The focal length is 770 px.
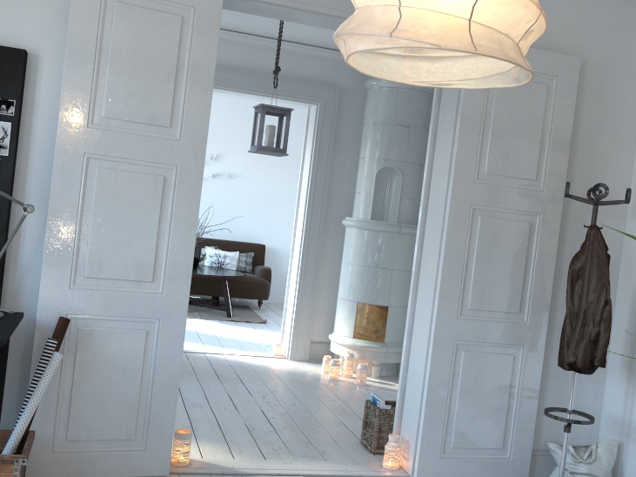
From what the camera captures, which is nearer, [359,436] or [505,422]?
[505,422]

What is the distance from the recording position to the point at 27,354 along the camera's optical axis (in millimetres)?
3572

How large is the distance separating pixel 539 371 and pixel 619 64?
5.81 ft

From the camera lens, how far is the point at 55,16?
351 cm

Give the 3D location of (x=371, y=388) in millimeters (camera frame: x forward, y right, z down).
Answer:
(6189, 434, 1205)

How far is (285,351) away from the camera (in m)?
7.08

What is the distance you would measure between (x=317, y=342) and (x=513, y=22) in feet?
20.0

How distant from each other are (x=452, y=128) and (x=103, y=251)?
1880 mm

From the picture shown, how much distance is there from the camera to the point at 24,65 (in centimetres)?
345

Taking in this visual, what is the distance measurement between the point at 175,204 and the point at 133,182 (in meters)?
0.22

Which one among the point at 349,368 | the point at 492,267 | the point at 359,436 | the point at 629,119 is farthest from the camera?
the point at 349,368

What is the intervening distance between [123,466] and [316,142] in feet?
12.9

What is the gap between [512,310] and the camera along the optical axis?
4.11 meters

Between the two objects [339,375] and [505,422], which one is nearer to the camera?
[505,422]

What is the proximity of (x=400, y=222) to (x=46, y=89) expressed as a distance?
12.1ft

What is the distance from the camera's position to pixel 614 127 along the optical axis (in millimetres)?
4301

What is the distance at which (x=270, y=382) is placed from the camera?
6.00 meters

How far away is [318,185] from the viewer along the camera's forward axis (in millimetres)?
6953

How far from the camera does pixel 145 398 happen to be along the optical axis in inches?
143

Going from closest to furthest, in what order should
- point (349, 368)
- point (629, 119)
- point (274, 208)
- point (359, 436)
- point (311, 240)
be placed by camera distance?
point (629, 119)
point (359, 436)
point (349, 368)
point (311, 240)
point (274, 208)

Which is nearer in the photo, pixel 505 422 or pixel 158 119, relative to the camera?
pixel 158 119

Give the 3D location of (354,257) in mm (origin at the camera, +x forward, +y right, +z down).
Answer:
(6667, 317, 162)

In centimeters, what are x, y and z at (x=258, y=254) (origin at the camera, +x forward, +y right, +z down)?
(1069, -82, 22)
